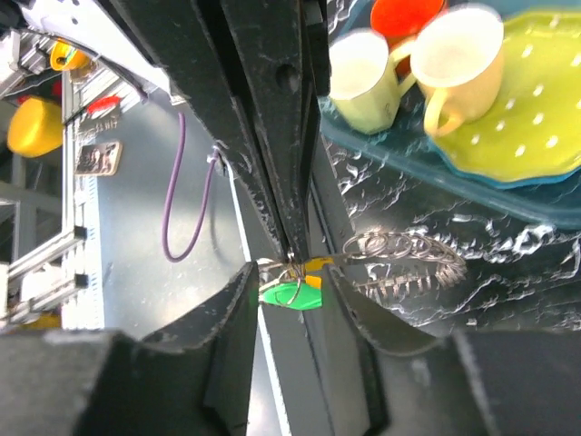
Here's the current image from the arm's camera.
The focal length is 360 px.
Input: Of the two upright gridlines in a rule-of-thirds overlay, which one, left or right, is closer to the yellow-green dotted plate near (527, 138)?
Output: Right
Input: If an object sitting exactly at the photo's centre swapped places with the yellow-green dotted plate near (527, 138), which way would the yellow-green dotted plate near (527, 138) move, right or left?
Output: Left
